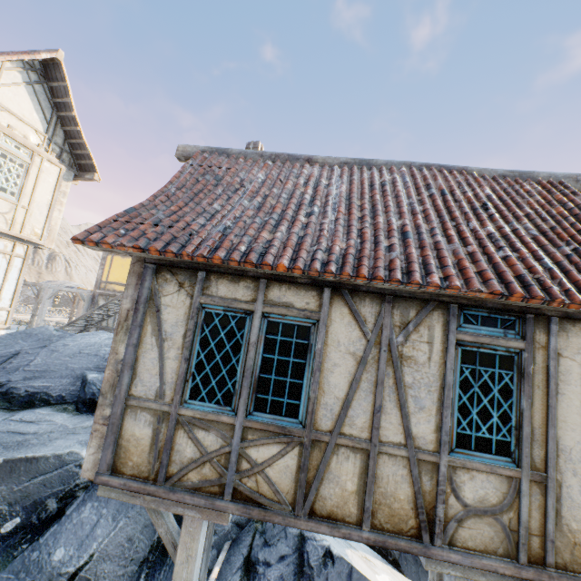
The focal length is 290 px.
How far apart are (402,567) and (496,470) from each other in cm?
429

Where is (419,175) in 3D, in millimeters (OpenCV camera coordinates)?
(2599, -2307, 5836)

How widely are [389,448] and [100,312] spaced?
1816cm

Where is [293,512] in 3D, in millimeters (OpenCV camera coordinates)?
(38, 2626, 3438)

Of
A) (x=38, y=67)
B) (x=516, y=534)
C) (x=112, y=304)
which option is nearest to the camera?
(x=516, y=534)

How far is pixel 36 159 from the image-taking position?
9727 millimetres

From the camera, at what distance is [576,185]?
5.71 m

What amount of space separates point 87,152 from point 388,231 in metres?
12.0

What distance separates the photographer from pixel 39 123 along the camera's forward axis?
977 centimetres

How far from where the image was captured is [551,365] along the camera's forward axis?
3.42 m

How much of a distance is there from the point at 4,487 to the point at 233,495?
3262 mm

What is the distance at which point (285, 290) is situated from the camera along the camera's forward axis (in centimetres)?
388

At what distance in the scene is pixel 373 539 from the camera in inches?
129

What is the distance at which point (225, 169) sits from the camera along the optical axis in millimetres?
5926

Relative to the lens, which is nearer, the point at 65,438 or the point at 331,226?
the point at 331,226

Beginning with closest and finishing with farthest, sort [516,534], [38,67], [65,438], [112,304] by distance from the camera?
[516,534]
[65,438]
[38,67]
[112,304]

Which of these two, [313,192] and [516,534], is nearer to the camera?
[516,534]

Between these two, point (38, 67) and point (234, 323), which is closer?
point (234, 323)

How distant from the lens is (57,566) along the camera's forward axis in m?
3.99

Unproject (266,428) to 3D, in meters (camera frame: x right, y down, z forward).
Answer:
(-0.30, 1.71, 3.59)

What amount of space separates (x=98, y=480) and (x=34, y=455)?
1.34 metres

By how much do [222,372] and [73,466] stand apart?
3042 mm

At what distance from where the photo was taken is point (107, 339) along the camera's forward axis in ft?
23.1
